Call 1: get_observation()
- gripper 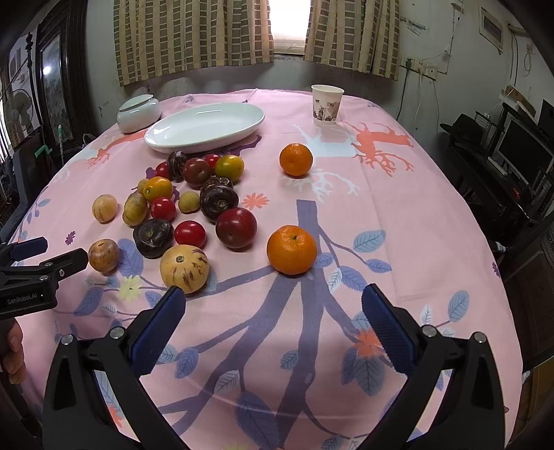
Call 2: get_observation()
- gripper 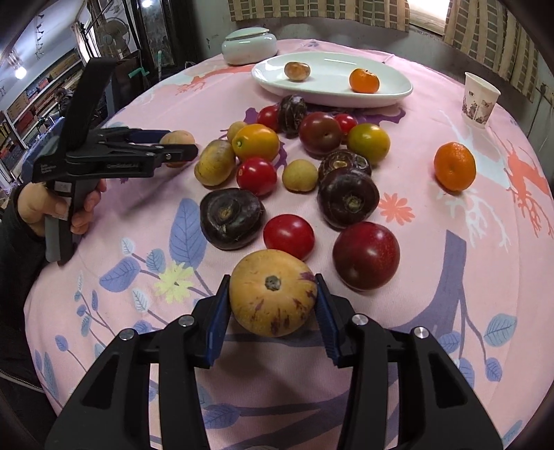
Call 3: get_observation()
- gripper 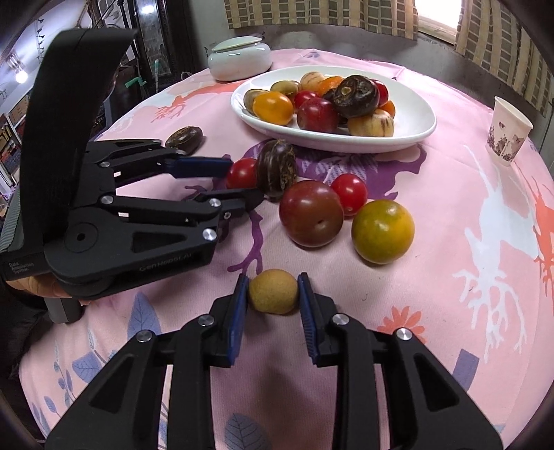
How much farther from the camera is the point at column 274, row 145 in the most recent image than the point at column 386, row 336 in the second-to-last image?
0.081 m
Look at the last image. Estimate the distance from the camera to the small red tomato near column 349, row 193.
approximately 0.131 m
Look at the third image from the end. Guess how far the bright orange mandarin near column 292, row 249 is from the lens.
approximately 0.174 m
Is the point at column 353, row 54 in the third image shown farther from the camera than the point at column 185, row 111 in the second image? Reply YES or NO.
YES
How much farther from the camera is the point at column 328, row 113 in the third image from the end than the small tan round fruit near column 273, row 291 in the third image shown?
0.301 m
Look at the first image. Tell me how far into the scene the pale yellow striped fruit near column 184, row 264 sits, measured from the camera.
approximately 0.163 m
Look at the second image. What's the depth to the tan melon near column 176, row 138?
approximately 0.190 m
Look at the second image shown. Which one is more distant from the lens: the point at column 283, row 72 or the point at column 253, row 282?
the point at column 283, row 72
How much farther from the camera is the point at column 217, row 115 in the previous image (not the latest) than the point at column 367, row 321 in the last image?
0.149 m
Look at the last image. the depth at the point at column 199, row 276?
approximately 0.135 m
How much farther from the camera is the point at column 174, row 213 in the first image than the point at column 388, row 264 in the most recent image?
0.111 m
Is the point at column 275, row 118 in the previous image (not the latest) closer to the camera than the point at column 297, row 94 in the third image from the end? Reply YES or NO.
YES
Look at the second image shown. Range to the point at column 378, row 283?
approximately 0.102 m
